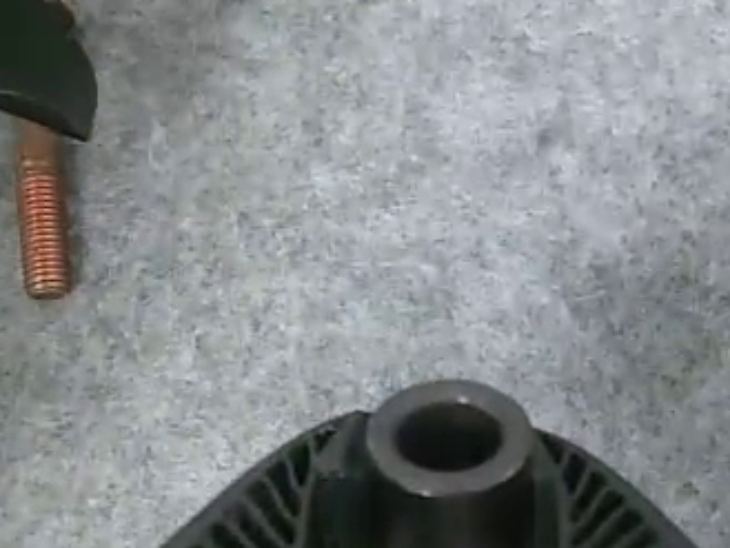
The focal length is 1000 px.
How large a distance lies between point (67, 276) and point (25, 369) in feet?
0.072

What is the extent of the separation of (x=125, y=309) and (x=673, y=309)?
11.9cm

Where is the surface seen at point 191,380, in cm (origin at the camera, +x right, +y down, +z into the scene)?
(-3.7, 2.3, 22.2)

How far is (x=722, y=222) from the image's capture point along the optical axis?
8.27 inches

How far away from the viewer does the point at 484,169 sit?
8.78 inches

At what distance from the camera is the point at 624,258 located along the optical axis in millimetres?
212

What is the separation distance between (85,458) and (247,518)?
12.0cm

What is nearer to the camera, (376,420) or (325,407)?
(376,420)

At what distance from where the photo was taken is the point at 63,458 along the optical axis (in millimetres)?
223

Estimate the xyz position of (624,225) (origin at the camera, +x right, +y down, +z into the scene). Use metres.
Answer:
(0.056, -0.011, 0.214)

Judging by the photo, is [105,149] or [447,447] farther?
[105,149]

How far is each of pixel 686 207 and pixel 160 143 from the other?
0.393ft

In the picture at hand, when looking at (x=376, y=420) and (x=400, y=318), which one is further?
(x=400, y=318)

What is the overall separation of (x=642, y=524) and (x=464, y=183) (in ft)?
0.417

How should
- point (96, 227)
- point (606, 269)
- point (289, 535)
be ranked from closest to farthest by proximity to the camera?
1. point (289, 535)
2. point (606, 269)
3. point (96, 227)

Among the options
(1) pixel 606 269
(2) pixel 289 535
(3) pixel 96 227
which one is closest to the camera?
(2) pixel 289 535

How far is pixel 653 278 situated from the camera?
8.26 inches

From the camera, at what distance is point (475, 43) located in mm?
231

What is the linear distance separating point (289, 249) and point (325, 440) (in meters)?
0.102

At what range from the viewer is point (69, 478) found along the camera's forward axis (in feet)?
0.726

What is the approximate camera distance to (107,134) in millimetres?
241

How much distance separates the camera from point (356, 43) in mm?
237

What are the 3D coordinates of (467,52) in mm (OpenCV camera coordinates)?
(23, -51, 231)
